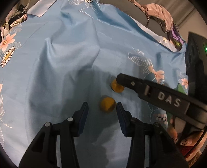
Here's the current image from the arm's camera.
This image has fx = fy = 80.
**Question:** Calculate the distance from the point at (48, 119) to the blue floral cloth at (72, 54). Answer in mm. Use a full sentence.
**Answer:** The real-world distance between the point at (48, 119) and the blue floral cloth at (72, 54) is approximately 122 mm.

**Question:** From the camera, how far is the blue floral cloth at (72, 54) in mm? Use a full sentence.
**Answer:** The distance between the camera and the blue floral cloth at (72, 54) comes out to 136 mm.

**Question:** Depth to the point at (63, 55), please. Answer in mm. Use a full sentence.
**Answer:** In camera coordinates, the point at (63, 55) has a depth of 128 mm.

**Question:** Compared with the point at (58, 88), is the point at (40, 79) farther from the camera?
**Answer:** nope

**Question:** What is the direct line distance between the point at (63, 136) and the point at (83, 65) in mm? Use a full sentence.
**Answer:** The point at (63, 136) and the point at (83, 65) sit about 129 mm from each other.

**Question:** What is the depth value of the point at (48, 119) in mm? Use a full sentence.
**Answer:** From the lens, the point at (48, 119) is about 87 mm away.

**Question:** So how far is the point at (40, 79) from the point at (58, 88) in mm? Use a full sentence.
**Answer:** The segment joining the point at (40, 79) and the point at (58, 88) has a length of 34 mm.

